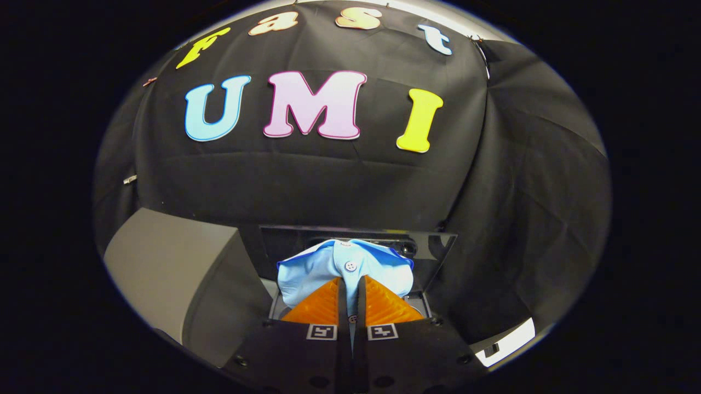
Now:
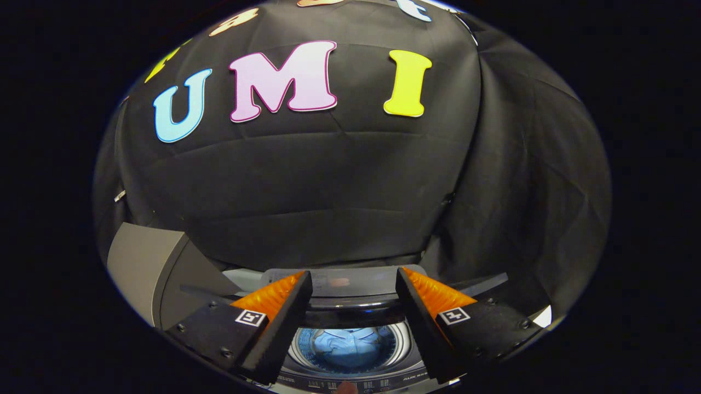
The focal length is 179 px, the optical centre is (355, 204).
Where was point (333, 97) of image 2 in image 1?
[356, 129]
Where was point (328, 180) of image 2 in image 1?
[341, 190]
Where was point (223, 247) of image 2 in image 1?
hidden
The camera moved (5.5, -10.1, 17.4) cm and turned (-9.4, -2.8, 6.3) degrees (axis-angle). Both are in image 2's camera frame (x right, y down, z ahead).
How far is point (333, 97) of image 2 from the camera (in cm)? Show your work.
In image 1: (356, 129)
Lens distortion: too large to triangulate
Estimated depth ≈ 42.4 cm
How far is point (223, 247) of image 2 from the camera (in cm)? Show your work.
In image 1: hidden, so can't triangulate
Estimated depth ≈ 73.0 cm
